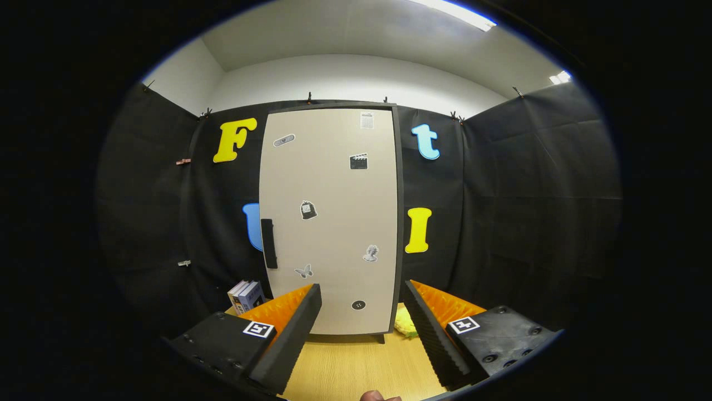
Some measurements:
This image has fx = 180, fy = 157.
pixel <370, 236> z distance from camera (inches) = 15
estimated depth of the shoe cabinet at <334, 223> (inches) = 15
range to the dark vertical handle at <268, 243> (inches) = 14
